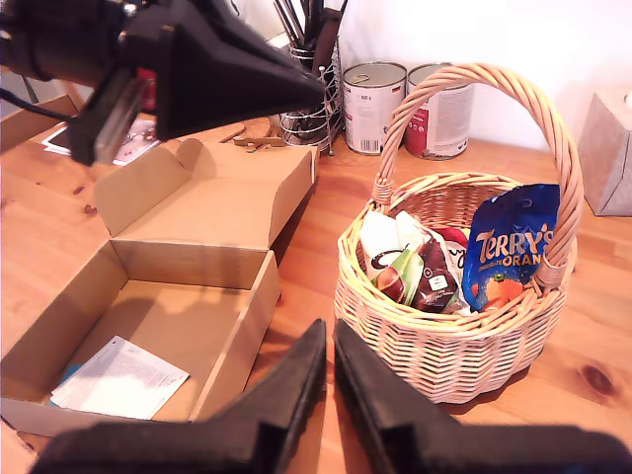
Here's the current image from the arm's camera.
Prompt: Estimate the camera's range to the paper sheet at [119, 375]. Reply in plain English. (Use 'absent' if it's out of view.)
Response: Close to 44.8 cm.

